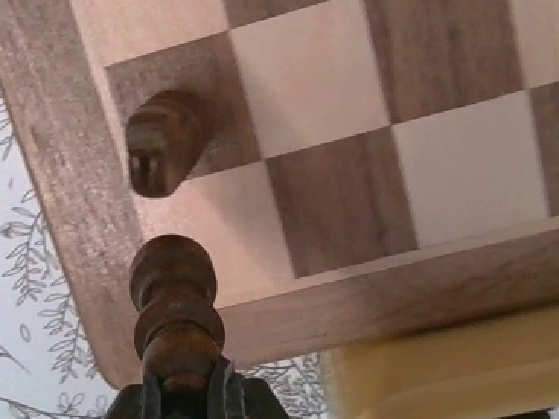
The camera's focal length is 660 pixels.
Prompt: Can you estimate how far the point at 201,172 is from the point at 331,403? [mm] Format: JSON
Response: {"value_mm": 77}

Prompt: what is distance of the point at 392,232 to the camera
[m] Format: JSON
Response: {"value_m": 0.160}

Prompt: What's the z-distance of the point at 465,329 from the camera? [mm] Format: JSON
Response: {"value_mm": 168}

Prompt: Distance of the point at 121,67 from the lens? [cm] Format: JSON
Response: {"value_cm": 14.6}

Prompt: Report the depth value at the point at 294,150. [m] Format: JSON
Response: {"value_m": 0.153}

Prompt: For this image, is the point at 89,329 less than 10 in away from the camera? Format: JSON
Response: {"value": true}

